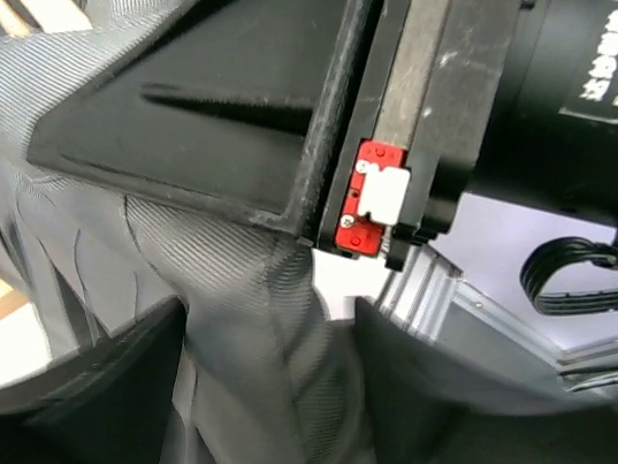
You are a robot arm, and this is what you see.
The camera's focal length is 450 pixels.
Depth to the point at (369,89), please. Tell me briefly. The point at (369,89) is at a depth of 7.9 centimetres.
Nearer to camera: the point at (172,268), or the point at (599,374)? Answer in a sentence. Measured from the camera, the closer of the point at (172,268) and the point at (599,374) is the point at (172,268).
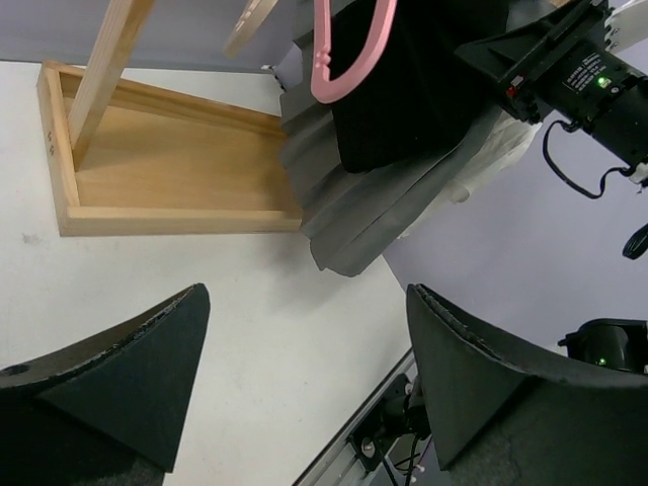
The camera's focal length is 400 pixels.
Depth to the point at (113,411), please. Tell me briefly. The point at (113,411) is at a depth of 8.1 centimetres.
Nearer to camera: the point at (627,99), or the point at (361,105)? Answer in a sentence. Measured from the camera, the closer of the point at (627,99) and the point at (361,105) is the point at (627,99).
